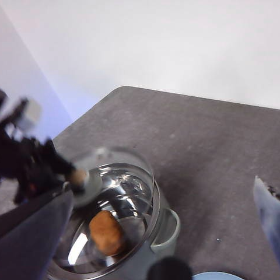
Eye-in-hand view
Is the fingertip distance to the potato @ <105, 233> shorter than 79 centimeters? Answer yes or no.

yes

